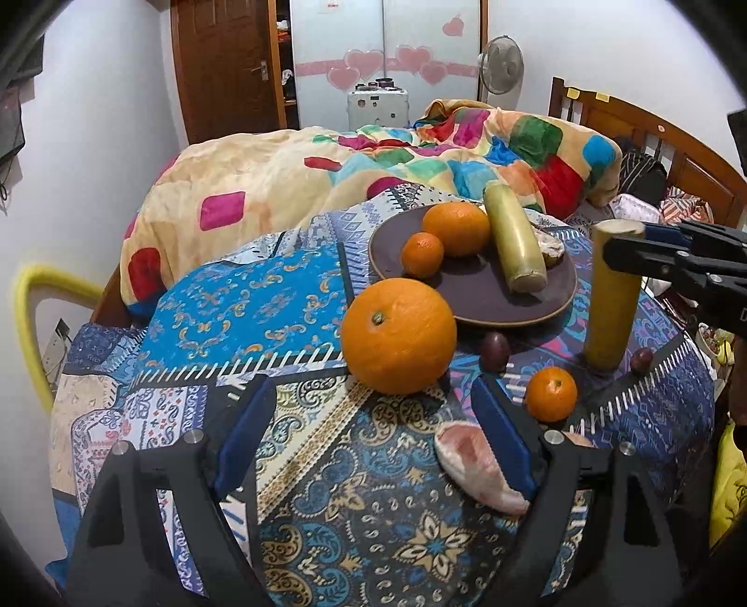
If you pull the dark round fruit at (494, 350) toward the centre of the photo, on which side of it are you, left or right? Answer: left
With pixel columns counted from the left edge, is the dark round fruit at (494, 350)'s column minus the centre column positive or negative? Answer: positive
